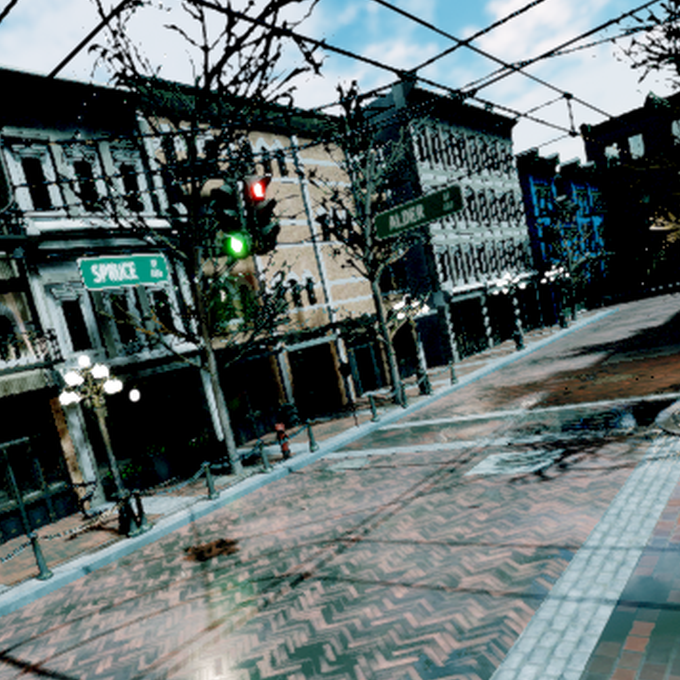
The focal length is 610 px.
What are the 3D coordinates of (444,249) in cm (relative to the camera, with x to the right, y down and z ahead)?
(497, -436, 3414)

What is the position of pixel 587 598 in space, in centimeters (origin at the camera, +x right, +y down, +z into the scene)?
(234, 252, 604)

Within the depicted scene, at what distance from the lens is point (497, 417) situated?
53.8 feet

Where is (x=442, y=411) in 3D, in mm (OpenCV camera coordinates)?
(2959, 2282, 19307)

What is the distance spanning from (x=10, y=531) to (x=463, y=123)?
3355 centimetres

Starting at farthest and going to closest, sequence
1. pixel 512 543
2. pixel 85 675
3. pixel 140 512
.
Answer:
1. pixel 140 512
2. pixel 512 543
3. pixel 85 675

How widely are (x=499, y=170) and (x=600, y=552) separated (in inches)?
1515

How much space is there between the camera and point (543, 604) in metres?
6.06

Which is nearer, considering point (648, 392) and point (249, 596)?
point (249, 596)

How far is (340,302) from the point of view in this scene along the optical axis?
27116 millimetres

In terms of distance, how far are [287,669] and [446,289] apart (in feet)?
93.6

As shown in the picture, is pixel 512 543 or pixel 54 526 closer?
pixel 512 543

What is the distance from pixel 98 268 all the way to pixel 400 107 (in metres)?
26.6

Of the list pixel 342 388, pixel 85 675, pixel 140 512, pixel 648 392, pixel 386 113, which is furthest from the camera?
pixel 386 113

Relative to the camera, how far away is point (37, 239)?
14.9 metres

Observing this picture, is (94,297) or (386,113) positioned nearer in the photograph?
(94,297)

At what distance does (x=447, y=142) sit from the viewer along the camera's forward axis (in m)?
36.9

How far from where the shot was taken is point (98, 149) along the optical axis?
1772 centimetres

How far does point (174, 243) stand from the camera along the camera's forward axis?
19110 mm

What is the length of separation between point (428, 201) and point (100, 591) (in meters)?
8.80

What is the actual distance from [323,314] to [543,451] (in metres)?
15.0

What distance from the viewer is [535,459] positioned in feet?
38.0

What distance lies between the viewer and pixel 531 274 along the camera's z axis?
4421 centimetres
